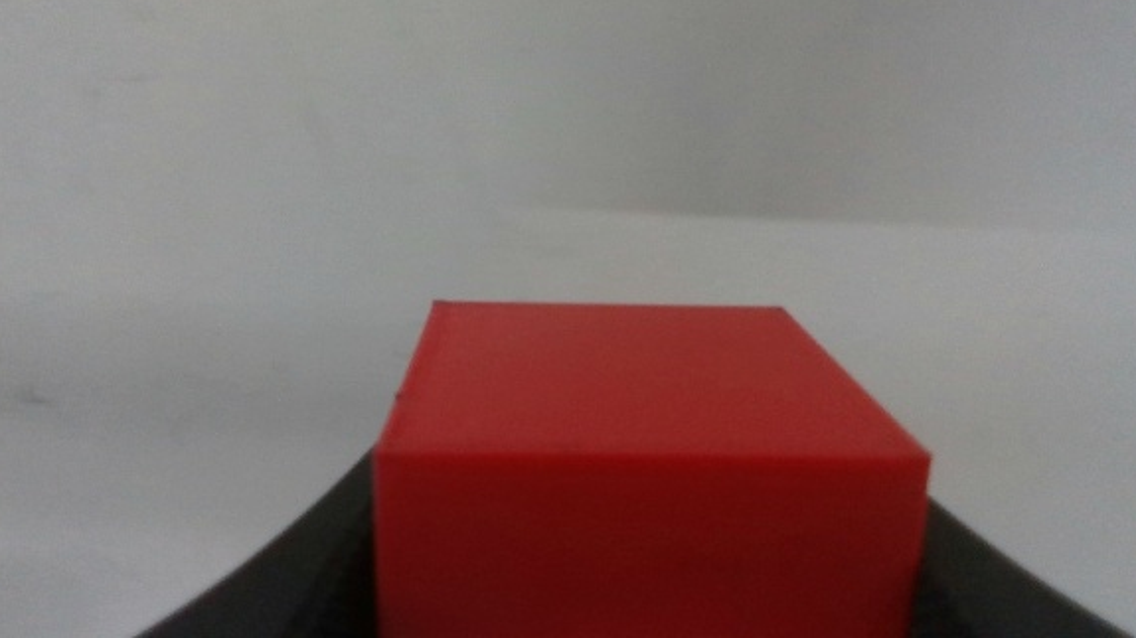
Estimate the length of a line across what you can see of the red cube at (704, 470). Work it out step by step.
Physical span ~ 6.6 cm
Edge pixels: (376, 470), (927, 470)
Span in pixels = 927 - 376 = 551 px
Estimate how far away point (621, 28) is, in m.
0.180
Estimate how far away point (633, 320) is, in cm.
15.8
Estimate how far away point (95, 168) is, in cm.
18.7
